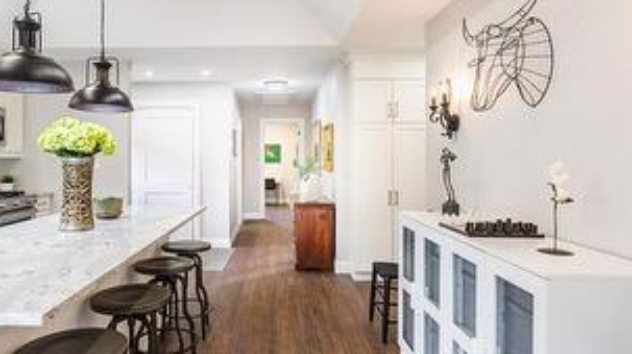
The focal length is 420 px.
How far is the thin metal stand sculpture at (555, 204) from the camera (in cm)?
172.7
